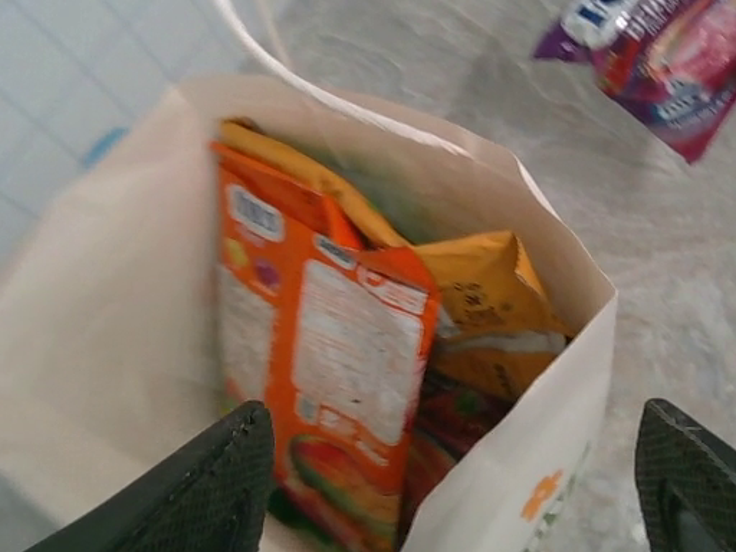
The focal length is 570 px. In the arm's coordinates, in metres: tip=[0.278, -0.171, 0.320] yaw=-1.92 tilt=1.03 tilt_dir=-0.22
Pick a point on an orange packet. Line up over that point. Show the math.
Orange packet: at (334, 365)
Where the gripper would land: (535, 513)
Gap right in the image ≈ -0.075 m
Gap up in the image ≈ 0.055 m
Image right, in the arm's axes = (cos(yaw), sin(yaw)) = (cos(-1.92), sin(-1.92)) = (-0.342, -0.940)
Image up, in the arm's axes = (-sin(yaw), cos(yaw)) = (0.940, -0.342)
Move = gap right × image right + gap up × image up = -0.075 × (-0.342, -0.940) + 0.055 × (0.940, -0.342) = (0.077, 0.052) m
Target = tip + move = (0.278, -0.171) + (0.077, 0.052) = (0.355, -0.119) m
Length of the move = √(0.077² + 0.052²) = 0.093 m
Lined up before the move (within 0.02 m)? 0.093 ≥ 0.02, so no
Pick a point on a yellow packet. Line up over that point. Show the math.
Yellow packet: at (485, 301)
Where the gripper would land: (535, 513)
Gap right in the image ≈ -0.008 m
Gap up in the image ≈ 0.065 m
Image right, in the arm's axes = (cos(yaw), sin(yaw)) = (cos(-1.92), sin(-1.92)) = (-0.342, -0.940)
Image up, in the arm's axes = (-sin(yaw), cos(yaw)) = (0.940, -0.342)
Move = gap right × image right + gap up × image up = -0.008 × (-0.342, -0.940) + 0.065 × (0.940, -0.342) = (0.064, -0.015) m
Target = tip + move = (0.278, -0.171) + (0.064, -0.015) = (0.342, -0.186) m
Length of the move = √(0.064² + (-0.015)²) = 0.066 m
Lined up before the move (within 0.02 m)? 0.066 ≥ 0.02, so no
